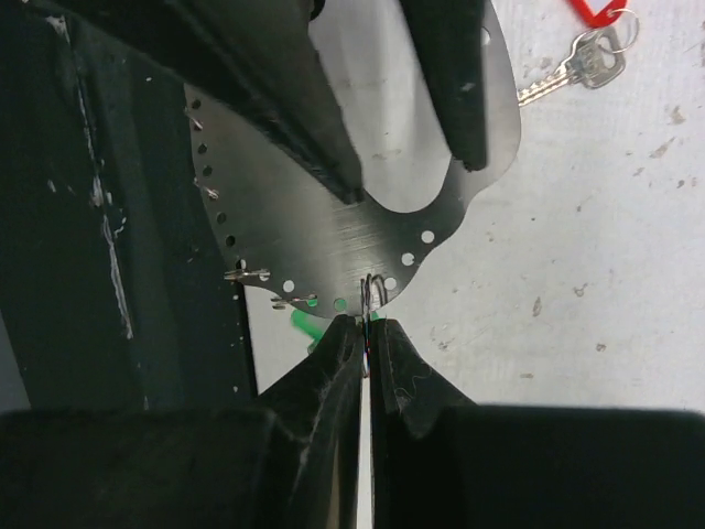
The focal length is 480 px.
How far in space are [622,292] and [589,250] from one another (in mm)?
31

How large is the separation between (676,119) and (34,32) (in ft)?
0.988

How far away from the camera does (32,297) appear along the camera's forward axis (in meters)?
0.268

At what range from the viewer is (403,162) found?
0.761ft

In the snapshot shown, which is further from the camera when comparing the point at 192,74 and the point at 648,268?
the point at 648,268

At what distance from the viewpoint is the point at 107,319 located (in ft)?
0.885

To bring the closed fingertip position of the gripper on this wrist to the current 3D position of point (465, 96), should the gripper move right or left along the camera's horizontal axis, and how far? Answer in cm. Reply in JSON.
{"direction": "right", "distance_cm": 1.7}

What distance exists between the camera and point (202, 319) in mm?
267

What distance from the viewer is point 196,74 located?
3.12 inches

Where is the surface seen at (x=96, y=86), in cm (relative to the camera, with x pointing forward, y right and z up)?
(23.0, -12.1, 8.4)

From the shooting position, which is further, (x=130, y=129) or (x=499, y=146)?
(x=130, y=129)

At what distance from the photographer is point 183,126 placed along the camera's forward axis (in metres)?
0.234

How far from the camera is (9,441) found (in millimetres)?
34

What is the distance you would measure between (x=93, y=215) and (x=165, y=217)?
0.124 ft

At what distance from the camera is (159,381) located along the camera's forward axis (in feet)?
0.922

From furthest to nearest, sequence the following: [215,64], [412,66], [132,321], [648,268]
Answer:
[132,321], [648,268], [412,66], [215,64]

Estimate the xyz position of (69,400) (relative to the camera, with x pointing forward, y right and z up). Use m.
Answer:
(0.289, -0.167, -0.081)

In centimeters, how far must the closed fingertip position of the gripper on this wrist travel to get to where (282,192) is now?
4.9

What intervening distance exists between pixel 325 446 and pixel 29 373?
11.31 inches

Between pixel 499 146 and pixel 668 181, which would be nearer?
pixel 499 146

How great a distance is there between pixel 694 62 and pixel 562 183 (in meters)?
0.078

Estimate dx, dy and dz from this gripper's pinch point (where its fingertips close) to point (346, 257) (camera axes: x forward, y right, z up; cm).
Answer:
(0.4, -0.6, 2.0)

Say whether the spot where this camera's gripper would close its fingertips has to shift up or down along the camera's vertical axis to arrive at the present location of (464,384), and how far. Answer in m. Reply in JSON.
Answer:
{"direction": "down", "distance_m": 0.050}

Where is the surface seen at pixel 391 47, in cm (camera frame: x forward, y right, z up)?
(21.5, 1.8, 9.8)

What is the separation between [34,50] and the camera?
8.88 inches

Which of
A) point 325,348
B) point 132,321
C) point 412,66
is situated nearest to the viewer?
point 325,348

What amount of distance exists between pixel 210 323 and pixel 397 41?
17.3cm
